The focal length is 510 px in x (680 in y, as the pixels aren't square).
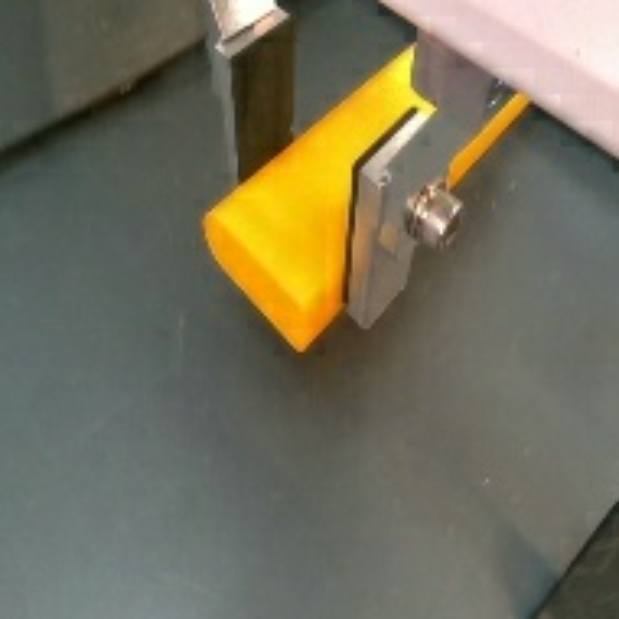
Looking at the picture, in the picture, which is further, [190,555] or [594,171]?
[594,171]

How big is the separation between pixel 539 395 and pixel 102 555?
5.29 inches

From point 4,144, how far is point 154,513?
4.95 inches

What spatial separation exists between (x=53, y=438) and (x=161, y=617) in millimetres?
52

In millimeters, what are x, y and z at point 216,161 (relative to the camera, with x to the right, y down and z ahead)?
(-38, -45, 205)

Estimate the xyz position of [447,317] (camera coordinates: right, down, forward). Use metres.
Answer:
(0.047, 0.002, 0.176)

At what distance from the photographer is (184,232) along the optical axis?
7.27 inches

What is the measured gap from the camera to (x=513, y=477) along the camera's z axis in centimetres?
14.9

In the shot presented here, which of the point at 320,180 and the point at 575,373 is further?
the point at 575,373

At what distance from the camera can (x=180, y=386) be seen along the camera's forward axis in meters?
0.154

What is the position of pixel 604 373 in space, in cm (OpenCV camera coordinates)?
(9.7, 1.6, 17.0)

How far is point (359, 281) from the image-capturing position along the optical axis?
0.122 m

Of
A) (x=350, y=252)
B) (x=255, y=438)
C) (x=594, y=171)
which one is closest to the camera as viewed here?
(x=350, y=252)

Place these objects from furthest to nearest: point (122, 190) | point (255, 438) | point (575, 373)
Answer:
point (122, 190)
point (575, 373)
point (255, 438)

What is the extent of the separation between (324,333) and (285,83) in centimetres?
6.1

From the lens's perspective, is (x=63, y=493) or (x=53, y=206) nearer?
(x=63, y=493)

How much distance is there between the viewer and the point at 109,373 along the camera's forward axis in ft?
0.507

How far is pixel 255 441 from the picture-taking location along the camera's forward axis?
0.485ft

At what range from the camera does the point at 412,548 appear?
0.137m

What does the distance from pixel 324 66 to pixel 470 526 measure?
0.169 metres

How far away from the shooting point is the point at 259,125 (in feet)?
0.464

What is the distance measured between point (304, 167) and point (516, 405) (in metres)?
0.086

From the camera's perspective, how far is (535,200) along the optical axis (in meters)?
0.208
